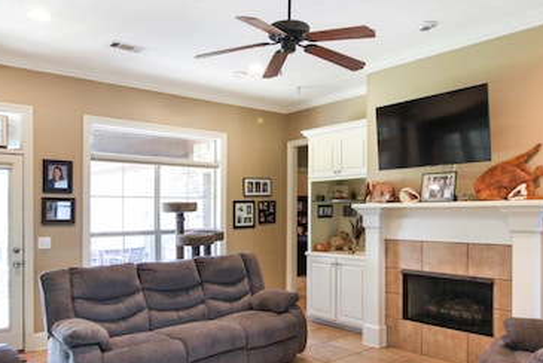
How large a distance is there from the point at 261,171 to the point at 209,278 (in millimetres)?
2668

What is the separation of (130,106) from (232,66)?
4.54 ft

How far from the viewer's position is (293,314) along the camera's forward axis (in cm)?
424

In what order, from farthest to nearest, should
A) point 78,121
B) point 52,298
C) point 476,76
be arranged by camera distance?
point 78,121
point 476,76
point 52,298

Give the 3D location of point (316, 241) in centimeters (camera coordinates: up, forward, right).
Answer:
(-80, 597, 58)

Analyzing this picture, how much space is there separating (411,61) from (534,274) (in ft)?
7.69

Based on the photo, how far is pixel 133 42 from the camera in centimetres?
447

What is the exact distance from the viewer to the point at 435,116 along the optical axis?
172 inches

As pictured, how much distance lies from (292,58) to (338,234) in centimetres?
236

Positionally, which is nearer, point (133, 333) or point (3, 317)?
point (133, 333)

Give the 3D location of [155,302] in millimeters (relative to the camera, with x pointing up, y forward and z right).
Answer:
(-1072, 3968, -1020)

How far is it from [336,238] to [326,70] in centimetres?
205

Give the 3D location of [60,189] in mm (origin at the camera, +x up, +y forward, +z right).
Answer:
(-99, 4926, -2265)

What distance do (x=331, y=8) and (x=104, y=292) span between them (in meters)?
2.92

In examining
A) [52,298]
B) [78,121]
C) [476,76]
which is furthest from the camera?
[78,121]

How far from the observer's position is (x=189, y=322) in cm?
401

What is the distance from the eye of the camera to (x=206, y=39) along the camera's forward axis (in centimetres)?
441

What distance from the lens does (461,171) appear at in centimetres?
436

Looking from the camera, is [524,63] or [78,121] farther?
[78,121]

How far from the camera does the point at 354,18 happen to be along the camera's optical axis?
3974 mm

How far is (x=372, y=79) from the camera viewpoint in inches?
202

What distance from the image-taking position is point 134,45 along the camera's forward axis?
4.55 meters

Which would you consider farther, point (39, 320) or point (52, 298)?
point (39, 320)
